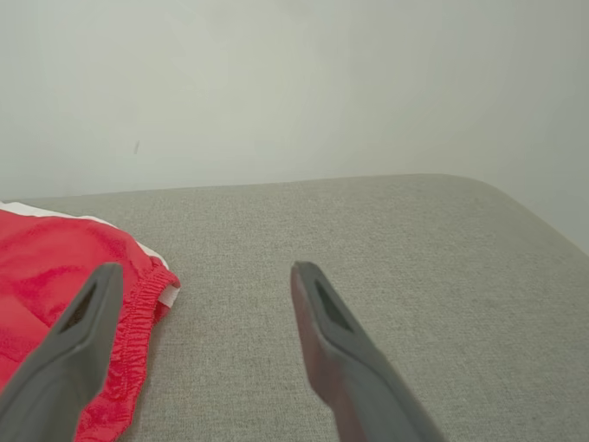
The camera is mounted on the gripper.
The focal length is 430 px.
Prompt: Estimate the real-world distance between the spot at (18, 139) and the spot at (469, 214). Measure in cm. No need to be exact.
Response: Estimated: 56cm.

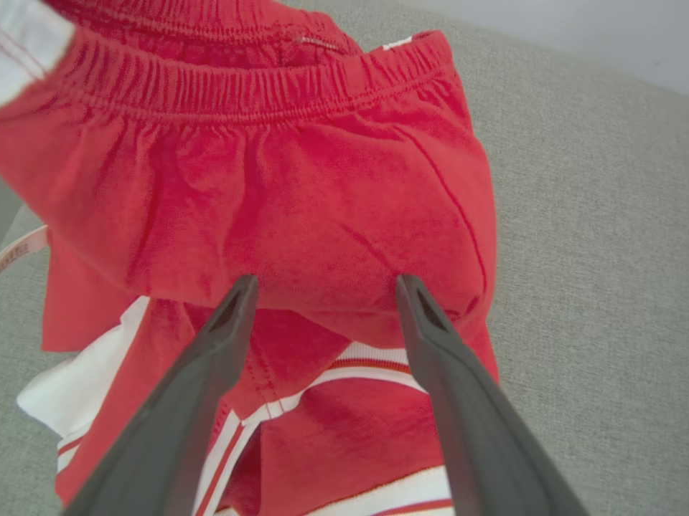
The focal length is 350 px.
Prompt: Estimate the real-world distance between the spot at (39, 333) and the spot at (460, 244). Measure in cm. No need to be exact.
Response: Estimated: 22cm.

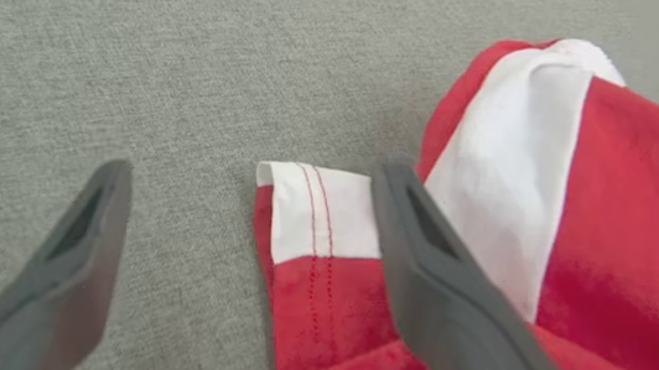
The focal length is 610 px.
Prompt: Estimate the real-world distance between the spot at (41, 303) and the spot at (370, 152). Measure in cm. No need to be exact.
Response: Estimated: 15cm.

